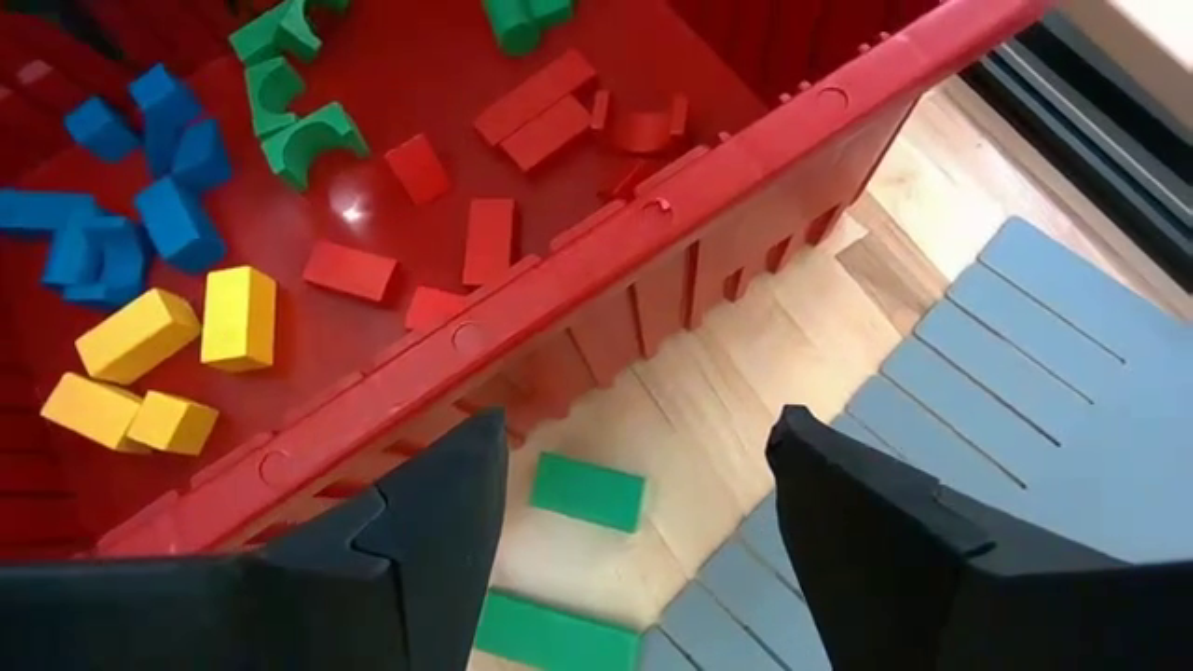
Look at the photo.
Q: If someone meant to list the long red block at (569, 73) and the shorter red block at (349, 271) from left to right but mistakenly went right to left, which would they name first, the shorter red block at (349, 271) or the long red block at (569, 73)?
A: the long red block
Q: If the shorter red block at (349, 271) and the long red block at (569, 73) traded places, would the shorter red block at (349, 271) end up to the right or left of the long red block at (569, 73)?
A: right
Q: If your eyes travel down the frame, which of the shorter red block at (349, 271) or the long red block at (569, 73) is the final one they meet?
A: the shorter red block
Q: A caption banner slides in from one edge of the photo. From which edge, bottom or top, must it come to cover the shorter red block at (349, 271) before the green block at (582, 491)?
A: top
